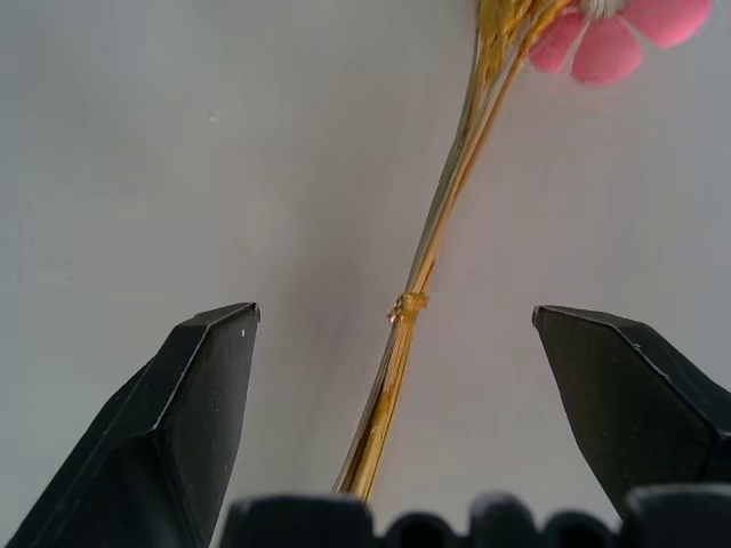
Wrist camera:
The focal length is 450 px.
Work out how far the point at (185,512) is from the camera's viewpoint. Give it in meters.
0.063 meters.
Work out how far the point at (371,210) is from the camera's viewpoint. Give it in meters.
0.147 meters.
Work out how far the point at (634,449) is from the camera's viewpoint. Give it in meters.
0.071 meters.
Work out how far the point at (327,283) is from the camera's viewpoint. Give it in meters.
0.140 meters.
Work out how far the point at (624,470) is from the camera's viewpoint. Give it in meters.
0.073 meters.
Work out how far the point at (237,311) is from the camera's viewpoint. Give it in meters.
0.092 meters.
